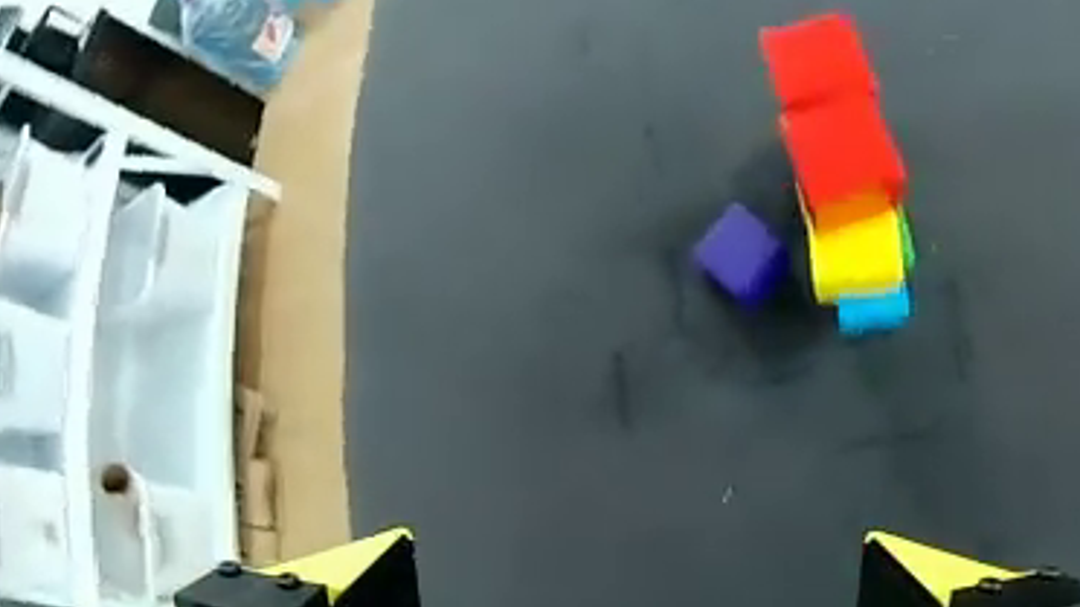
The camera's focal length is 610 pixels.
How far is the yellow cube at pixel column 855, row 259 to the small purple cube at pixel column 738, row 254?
The distance is about 7.9 centimeters.
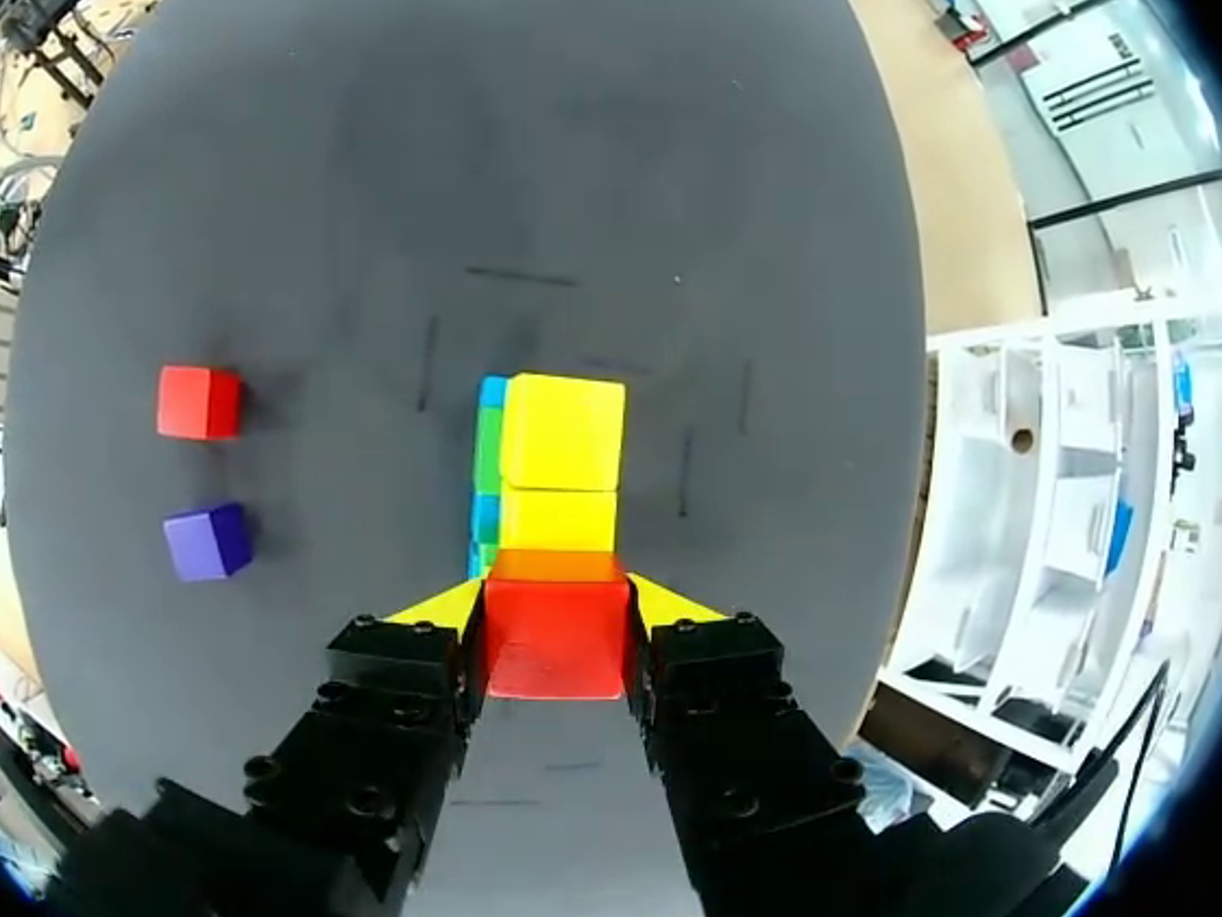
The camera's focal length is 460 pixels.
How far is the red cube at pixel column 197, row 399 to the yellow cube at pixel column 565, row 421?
The distance is about 15.7 centimeters.
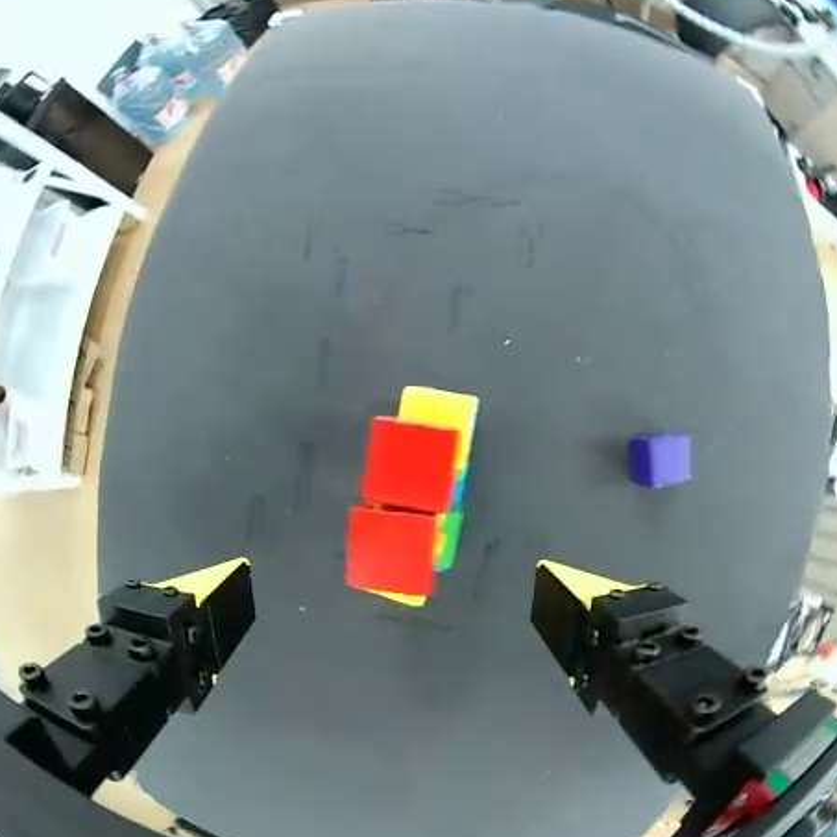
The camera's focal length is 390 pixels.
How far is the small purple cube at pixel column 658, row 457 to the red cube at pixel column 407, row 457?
The distance is about 16.7 centimeters.
